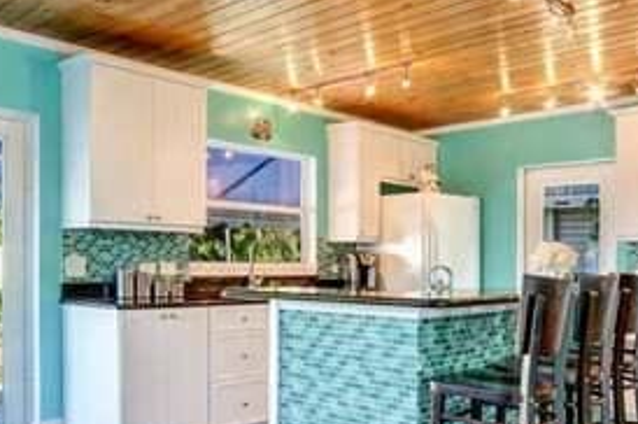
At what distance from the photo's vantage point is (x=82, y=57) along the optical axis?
166 inches

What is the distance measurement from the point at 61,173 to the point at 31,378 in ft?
4.26

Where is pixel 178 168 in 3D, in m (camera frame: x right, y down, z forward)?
(-0.95, -0.28, 4.64)

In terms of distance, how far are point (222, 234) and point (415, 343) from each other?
9.76 ft

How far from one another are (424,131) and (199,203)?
9.76 feet

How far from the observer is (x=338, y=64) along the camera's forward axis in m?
4.93

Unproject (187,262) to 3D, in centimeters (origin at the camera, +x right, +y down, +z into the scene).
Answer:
(-96, 37, 498)

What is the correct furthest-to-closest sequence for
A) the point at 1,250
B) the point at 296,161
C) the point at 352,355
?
the point at 296,161, the point at 1,250, the point at 352,355

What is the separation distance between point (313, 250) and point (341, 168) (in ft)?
2.45

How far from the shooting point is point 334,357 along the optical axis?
9.42 feet

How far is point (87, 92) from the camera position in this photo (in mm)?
4187

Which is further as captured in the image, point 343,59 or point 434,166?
point 434,166

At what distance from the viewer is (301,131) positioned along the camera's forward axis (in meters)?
5.97

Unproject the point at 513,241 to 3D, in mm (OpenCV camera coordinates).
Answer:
(1743, 284, 6410)

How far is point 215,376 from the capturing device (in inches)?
174

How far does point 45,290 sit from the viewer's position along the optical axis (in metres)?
4.22

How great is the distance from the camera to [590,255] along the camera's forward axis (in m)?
6.03

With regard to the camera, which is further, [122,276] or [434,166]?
[434,166]

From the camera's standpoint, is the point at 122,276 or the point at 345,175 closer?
the point at 122,276

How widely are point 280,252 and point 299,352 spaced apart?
110 inches

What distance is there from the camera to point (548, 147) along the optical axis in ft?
20.5

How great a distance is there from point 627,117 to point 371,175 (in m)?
2.02

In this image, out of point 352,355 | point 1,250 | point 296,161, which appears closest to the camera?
point 352,355
